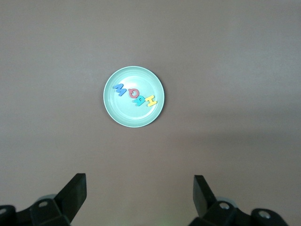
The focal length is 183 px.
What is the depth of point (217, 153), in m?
0.638
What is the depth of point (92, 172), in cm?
66.0
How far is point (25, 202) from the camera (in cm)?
68.2
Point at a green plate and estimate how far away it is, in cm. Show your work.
Pixel: (131, 117)
Edge pixels: (103, 96), (164, 96)
Span in pixels = 164 − 103 = 61 px
Real span ≈ 20.2 cm
Distance from the camera = focal length × real span / span in pixels = 183 × 20.2 / 61 = 60.6 cm
